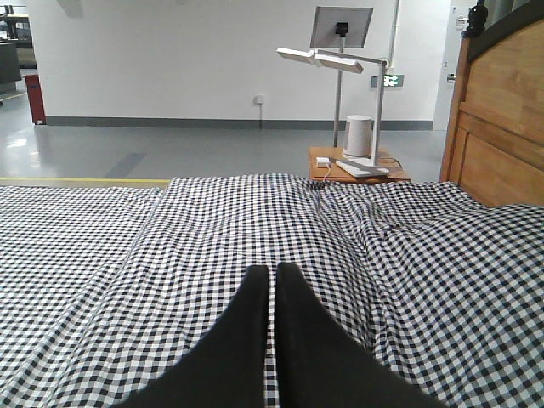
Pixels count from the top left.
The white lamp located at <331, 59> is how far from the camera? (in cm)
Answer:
150.3 cm
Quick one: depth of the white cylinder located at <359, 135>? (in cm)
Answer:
188.5 cm
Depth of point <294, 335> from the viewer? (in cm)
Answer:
8.1 cm
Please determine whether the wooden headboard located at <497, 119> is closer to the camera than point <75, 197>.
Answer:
yes
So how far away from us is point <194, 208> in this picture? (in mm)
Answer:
1226 mm
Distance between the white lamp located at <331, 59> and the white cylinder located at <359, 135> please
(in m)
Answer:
0.476 m
